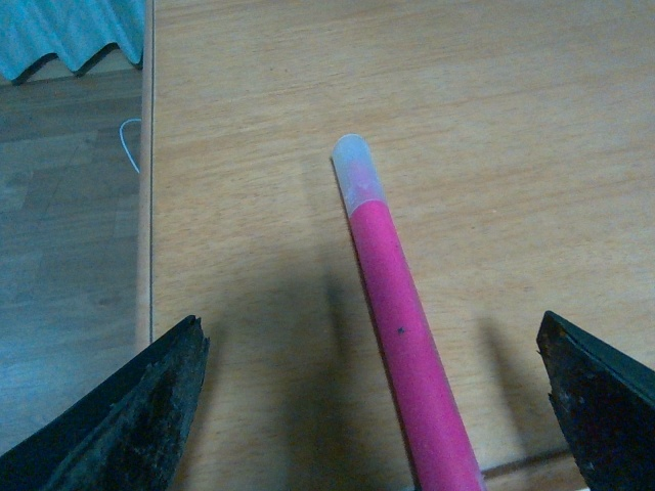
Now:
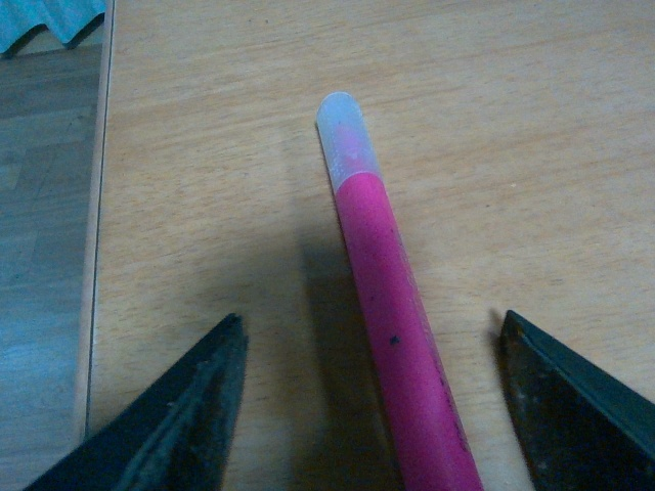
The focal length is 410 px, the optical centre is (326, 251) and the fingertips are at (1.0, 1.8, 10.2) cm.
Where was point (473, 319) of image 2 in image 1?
[462, 318]
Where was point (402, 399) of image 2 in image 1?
[409, 376]
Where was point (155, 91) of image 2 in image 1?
[193, 129]
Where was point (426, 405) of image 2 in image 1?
[428, 380]
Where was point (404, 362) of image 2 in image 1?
[409, 347]
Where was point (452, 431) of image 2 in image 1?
[446, 400]
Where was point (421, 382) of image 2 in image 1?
[423, 362]
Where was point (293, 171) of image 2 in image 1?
[313, 198]
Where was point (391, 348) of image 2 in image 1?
[397, 337]
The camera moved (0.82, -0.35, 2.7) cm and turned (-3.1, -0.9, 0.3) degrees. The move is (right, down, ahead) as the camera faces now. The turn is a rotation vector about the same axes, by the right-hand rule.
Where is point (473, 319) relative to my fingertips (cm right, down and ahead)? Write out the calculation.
Same point in image 1: (462, 318)
Lens distortion: small
Without the rotation = (462, 318) rotated by (3.1, 0.9, -0.3) degrees = (468, 295)
Shift in y = 295 - 319 = -24 px
Pixels from centre = 295 - 251 = 44 px
Depth = (focal length · move down - pixels from centre · move ahead) / shift = (410 · (-0.35) - 44 · 2.7) / (-24) = (-143.5 - 118.8) / (-24) = -262.3 / (-24) = 10.9 cm
Right of the camera = (x - centre x) · depth / focal length = (473 - 326) · 10.9 / 410 = 3.9 cm
Down from the camera = (y - centre y) · depth / focal length = (319 - 251) · 10.9 / 410 = 1.8 cm
From the fingertips = (right, down, depth) - fingertips = (3.9, 1.8, 10.9) - (1.0, 1.8, 10.2) = (2.9, 0.0, 0.7) cm
Between the fingers? maybe
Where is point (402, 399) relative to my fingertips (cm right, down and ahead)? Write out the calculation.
Same point in image 1: (409, 376)
Lens distortion: small
Without the rotation = (409, 376) rotated by (3.1, 0.9, -0.3) degrees = (415, 352)
Shift in y = 352 - 399 = -47 px
Pixels from centre = 352 - 251 = 101 px
Depth = (focal length · move down - pixels from centre · move ahead) / shift = (410 · (-0.35) - 101 · 2.7) / (-47) = (-143.5 - 272.7) / (-47) = -416.2 / (-47) = 8.9 cm
Right of the camera = (x - centre x) · depth / focal length = (402 - 326) · 8.9 / 410 = 1.6 cm
Down from the camera = (y - centre y) · depth / focal length = (399 - 251) · 8.9 / 410 = 3.2 cm
From the fingertips = (right, down, depth) - fingertips = (1.6, 3.2, 8.9) - (1.0, 1.8, 10.2) = (0.6, 1.4, -1.3) cm
Between the fingers? yes
